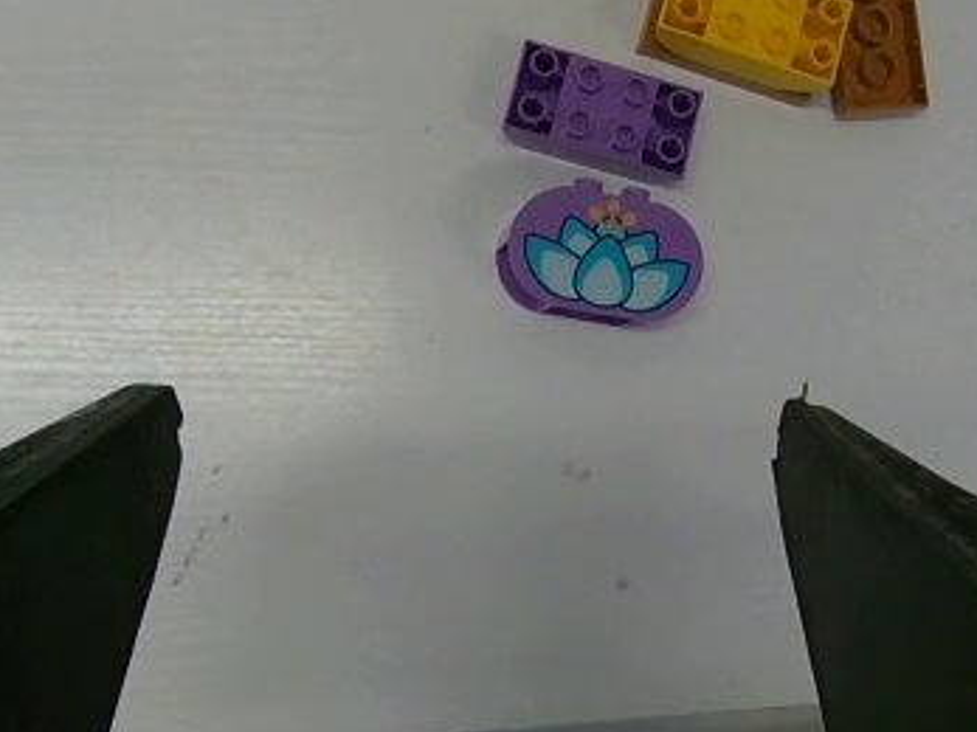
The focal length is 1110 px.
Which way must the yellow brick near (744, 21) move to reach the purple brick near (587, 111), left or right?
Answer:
left
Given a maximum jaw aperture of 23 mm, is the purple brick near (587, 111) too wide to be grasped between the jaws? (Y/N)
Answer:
Y
